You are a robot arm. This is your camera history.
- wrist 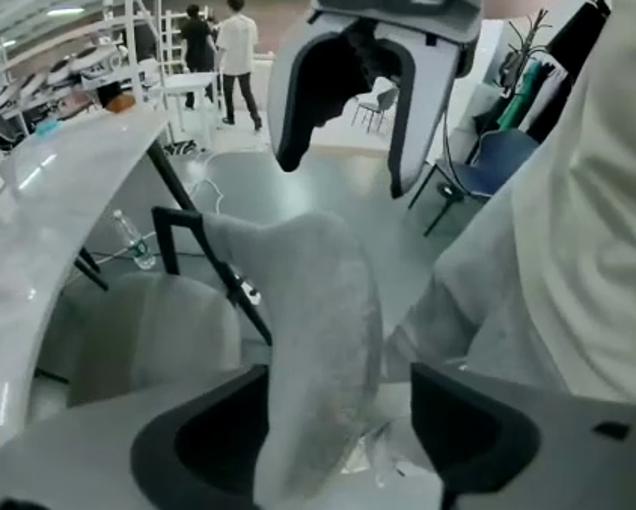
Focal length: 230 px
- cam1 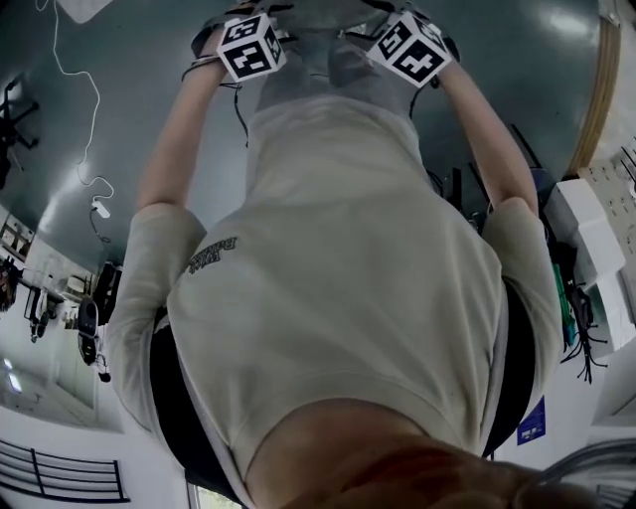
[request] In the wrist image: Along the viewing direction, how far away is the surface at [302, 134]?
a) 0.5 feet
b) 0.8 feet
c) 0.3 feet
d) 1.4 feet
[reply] a
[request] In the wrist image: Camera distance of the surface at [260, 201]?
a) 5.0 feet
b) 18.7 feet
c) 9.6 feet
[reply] a
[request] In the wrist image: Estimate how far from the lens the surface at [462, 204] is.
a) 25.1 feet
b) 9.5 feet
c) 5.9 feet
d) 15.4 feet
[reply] c
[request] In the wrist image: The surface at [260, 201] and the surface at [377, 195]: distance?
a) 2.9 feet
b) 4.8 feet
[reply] a
